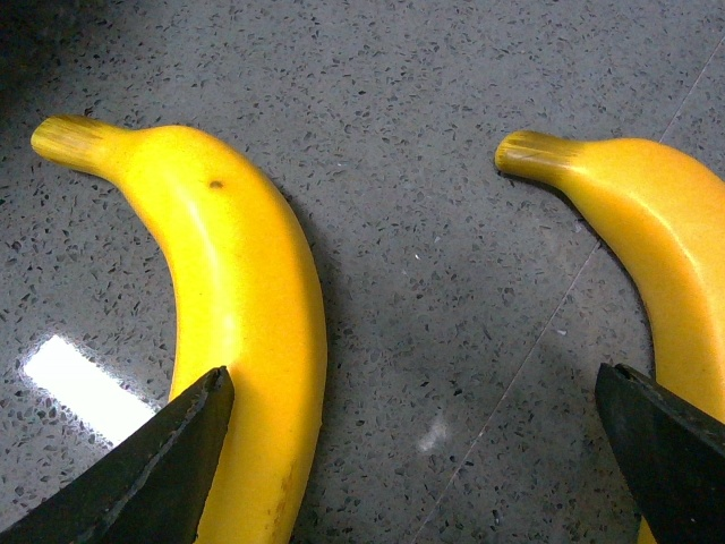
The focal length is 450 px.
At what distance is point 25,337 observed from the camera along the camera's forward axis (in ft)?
0.449

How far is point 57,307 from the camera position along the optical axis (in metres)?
0.140

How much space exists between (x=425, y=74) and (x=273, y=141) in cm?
6.9

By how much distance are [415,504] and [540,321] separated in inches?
2.96

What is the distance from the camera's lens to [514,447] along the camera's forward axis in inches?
5.75

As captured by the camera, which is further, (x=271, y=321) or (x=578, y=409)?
(x=578, y=409)

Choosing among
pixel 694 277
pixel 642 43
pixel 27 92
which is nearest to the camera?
pixel 694 277

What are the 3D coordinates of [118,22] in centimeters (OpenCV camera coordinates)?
(-9.5, -9.9, 17.4)

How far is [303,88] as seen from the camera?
17.5 centimetres

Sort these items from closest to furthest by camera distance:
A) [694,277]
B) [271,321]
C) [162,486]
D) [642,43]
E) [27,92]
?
1. [162,486]
2. [271,321]
3. [694,277]
4. [27,92]
5. [642,43]

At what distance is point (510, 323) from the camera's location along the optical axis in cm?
15.8

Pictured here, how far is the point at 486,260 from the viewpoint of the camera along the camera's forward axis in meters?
0.164

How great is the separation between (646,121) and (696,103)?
0.030m

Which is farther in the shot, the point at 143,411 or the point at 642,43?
the point at 642,43

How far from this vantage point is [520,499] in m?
0.142

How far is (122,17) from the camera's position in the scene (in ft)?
0.572

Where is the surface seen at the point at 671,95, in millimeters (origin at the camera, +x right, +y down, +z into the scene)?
(136, -81, 198)

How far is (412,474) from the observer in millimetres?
141

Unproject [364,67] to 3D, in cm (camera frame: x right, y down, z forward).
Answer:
(0.0, -8.5, 18.1)

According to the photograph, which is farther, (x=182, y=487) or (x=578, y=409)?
(x=578, y=409)

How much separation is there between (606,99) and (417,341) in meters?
0.137

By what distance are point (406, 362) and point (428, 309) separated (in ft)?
0.065

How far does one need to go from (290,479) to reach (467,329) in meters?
0.077
